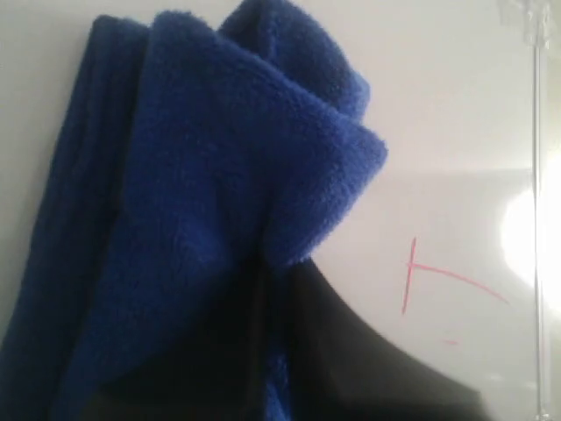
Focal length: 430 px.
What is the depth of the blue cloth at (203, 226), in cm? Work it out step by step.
Actual span ≈ 7.0 cm
Edge pixels: (47, 183), (308, 255)
Apparent span = √((308 - 47)² + (255 - 183)²) = 271 px
Distance = focal length × actual span / apparent span = 430 × 7.0 / 271 = 11.1 cm
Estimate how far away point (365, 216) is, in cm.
19.2
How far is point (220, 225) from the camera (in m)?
0.106
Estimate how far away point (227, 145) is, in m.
0.105
